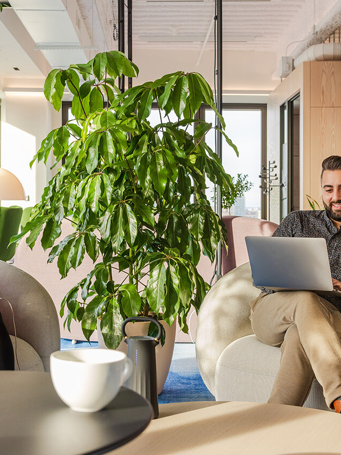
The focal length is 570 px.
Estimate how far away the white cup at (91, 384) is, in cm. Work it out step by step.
Endpoints: (50, 369), (132, 369)
True size ≈ 12.8 cm
Size in the image = 132 - 50 = 82 px
Distance = focal length × true size / size in the image = 570 × 12.8 / 82 = 89.0 cm
